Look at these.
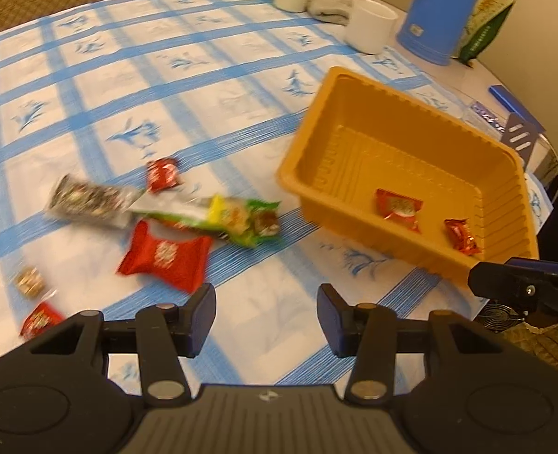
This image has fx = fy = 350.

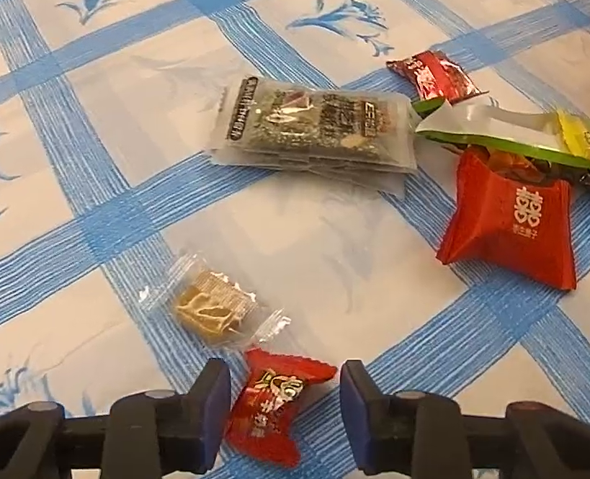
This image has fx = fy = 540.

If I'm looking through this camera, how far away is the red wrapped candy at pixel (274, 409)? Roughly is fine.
Approximately 16 cm.
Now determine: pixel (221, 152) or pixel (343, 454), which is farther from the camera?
Pixel (221, 152) sits farther back.
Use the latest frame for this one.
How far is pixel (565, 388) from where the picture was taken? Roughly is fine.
It's about 18 cm away.
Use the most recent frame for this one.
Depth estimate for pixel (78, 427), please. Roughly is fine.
Approximately 9 cm.
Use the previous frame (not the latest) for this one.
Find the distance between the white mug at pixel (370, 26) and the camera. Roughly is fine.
51 cm, roughly.
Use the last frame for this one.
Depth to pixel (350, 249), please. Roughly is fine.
Its depth is about 21 cm.
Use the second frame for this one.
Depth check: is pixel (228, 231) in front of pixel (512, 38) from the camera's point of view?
Yes.
